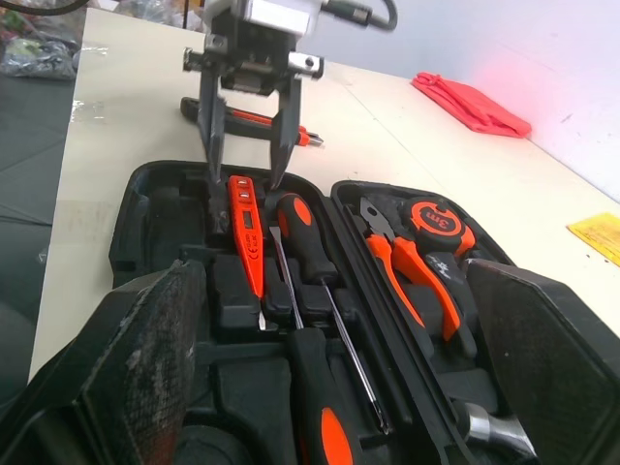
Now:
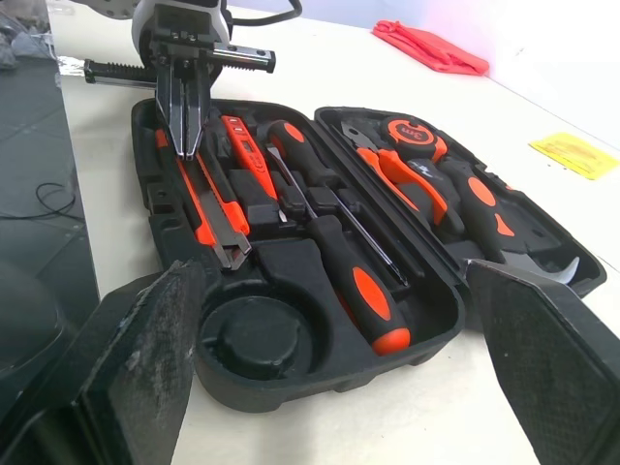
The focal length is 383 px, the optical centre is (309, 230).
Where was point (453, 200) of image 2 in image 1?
[469, 312]
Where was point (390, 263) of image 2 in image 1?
[374, 399]
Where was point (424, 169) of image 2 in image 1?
[443, 266]
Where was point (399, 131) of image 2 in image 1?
[423, 216]
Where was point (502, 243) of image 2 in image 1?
hidden
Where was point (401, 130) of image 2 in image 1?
[425, 215]
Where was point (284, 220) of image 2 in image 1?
[262, 325]
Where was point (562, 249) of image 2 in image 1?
hidden
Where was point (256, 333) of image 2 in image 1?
out of view
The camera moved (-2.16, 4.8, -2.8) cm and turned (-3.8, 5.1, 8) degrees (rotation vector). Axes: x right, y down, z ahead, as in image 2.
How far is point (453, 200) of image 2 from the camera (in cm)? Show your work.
Match in image 1: (469, 312)
Lens distortion: small
With the camera's turn undone = (469, 312) rotated by (3.8, -5.1, -8) degrees = (437, 264)
Parallax in y = 264 - 200 = 64 px
Pixels from centre = 264 - 230 = 34 px
Depth = (focal length × move down - pixels from centre × move ahead) / parallax = (383 × 4.8 - 34 × (-2.8)) / 64 = (1838.4 - (-95.2)) / 64 = 1933.6 / 64 = 30.2 cm
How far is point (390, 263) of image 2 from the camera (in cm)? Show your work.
Match in image 1: (374, 399)
Lens distortion: small
With the camera's turn undone = (374, 399) rotated by (3.8, -5.1, -8) degrees = (358, 360)
Parallax in y = 360 - 263 = 97 px
Pixels from centre = 360 - 230 = 130 px
Depth = (focal length × move down - pixels from centre × move ahead) / parallax = (383 × 4.8 - 130 × (-2.8)) / 97 = (1838.4 - (-364)) / 97 = 2202.4 / 97 = 22.7 cm
